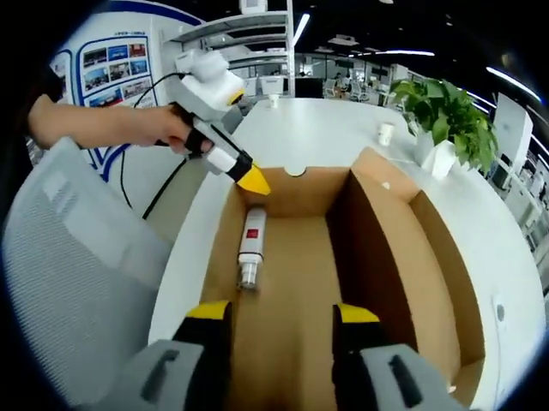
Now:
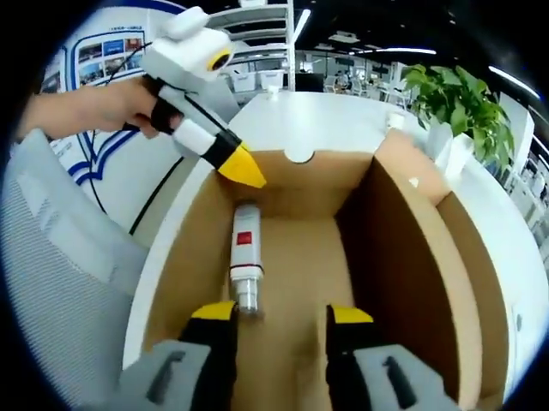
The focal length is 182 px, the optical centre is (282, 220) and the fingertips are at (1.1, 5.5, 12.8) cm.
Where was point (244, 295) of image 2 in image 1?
[246, 274]
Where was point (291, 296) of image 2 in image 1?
[286, 278]
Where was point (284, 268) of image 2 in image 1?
[282, 257]
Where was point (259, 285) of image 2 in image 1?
[258, 267]
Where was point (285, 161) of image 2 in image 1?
[284, 175]
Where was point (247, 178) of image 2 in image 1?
[257, 188]
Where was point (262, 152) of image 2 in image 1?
[268, 169]
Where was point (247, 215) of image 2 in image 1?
[256, 216]
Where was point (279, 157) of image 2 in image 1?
[280, 172]
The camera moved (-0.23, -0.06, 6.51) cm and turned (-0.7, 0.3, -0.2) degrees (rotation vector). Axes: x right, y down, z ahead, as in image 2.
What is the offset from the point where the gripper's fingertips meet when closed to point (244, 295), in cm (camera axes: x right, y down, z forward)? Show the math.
Same point in image 1: (246, 274)
Lens distortion: too large to triangulate
Depth by eye ≈ 13.5 cm
Right of the camera ≈ -3.1 cm
Down from the camera ≈ 6.1 cm
Offset = (right, down, depth) - fingertips = (-3.1, 6.1, 13.5) - (1.1, 5.5, 12.8) = (-4.2, 0.6, 0.7) cm
Between the fingers? maybe
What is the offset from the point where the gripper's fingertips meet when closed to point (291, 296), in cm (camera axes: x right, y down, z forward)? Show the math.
Same point in image 1: (286, 278)
Lens distortion: too large to triangulate
Depth by eye ≈ 15.5 cm
Right of the camera ≈ 0.8 cm
Down from the camera ≈ 7.0 cm
Offset = (right, down, depth) - fingertips = (0.8, 7.0, 15.5) - (1.1, 5.5, 12.8) = (-0.3, 1.5, 2.7) cm
Between the fingers? no
